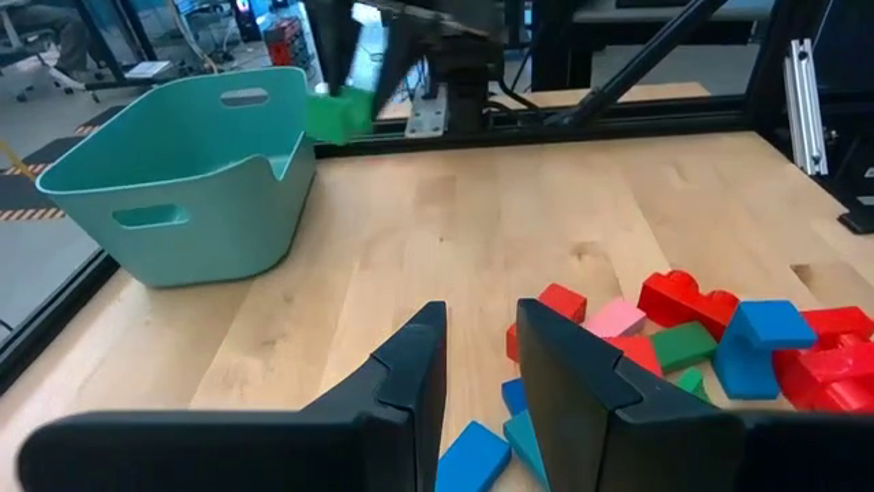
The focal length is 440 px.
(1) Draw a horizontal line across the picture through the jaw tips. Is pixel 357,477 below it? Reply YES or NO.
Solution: YES.
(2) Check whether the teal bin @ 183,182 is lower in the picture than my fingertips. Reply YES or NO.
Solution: NO.
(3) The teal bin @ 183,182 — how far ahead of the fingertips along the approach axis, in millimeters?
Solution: Something like 231 millimeters.
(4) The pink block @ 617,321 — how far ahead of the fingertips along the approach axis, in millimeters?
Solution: Something like 189 millimeters.
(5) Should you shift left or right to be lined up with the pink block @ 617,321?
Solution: From what I can see, right.
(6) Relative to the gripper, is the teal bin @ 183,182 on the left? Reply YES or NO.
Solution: YES
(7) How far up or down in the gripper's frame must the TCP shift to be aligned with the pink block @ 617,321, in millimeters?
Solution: You'd move 103 millimeters down.
